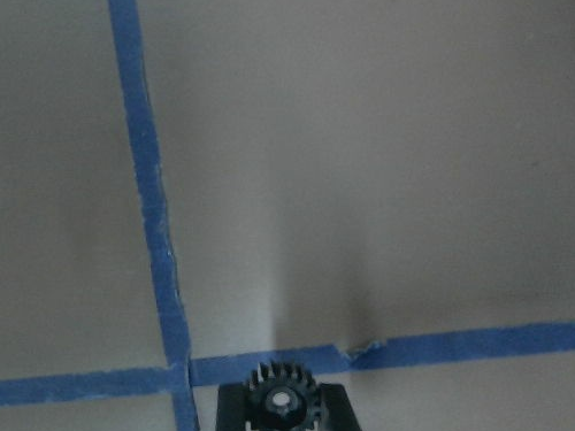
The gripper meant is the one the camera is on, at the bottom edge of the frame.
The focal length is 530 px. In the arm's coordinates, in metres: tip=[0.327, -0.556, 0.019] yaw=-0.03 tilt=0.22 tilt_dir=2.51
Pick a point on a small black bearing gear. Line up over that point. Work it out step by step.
Small black bearing gear: pixel (283, 406)
Spot straight below the gripper: (280, 417)
Gap right in the image ≈ 0.002 m
Gap up in the image ≈ 0.006 m
Image right, in the arm's axes = (cos(yaw), sin(yaw)) = (cos(-0.03), sin(-0.03)) = (1.000, -0.030)
Image up, in the arm's axes = (-sin(yaw), cos(yaw)) = (0.030, 1.000)
Move = gap right · image right + gap up · image up = 0.002 · (1.000, -0.030) + 0.006 · (0.030, 1.000) = (0.002, 0.006) m
New position = tip + move = (0.327, -0.556) + (0.002, 0.006) = (0.329, -0.550) m
Distance to move = √(0.002² + 0.006²) = 0.006 m
Lined up before moving (within 0.02 m)? 0.006 < 0.02, so yes
